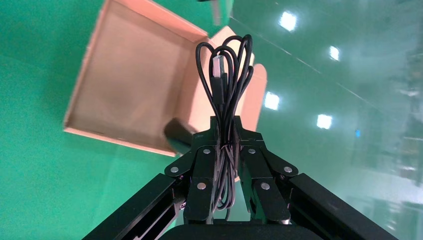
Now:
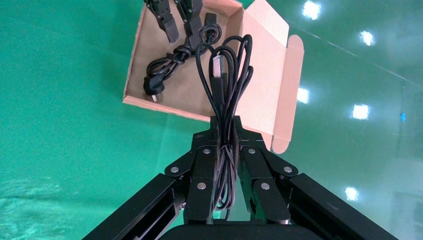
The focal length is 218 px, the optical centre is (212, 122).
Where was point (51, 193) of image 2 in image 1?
out of view
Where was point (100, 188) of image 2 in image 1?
[30, 226]
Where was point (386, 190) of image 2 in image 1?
hidden
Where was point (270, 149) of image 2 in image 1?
hidden
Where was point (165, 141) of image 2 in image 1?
[114, 170]
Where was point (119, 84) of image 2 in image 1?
[61, 107]
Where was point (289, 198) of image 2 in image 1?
on the gripper
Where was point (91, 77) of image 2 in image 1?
[25, 99]
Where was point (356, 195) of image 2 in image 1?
hidden
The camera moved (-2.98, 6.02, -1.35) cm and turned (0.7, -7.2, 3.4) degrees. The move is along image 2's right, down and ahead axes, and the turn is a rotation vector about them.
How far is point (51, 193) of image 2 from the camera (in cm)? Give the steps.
Same point in image 1: out of view, so can't triangulate
Estimated depth ~ 32.7 cm
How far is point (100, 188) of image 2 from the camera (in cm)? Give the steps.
Same point in image 1: (30, 226)
Lens distortion: small
Without the rotation = (30, 226) rotated by (-0.7, 7.2, -3.4) degrees = (77, 229)
Disparity in y = 229 - 188 = 41 px
Pixels from centre = 229 - 122 = 107 px
Depth = (focal length * move down - pixels from centre * move ahead) / disparity = (218 * 6.02 - 107 * (-1.35)) / 41 = (1312.36 - (-144.45)) / 41 = 1456.81 / 41 = 35.5 cm
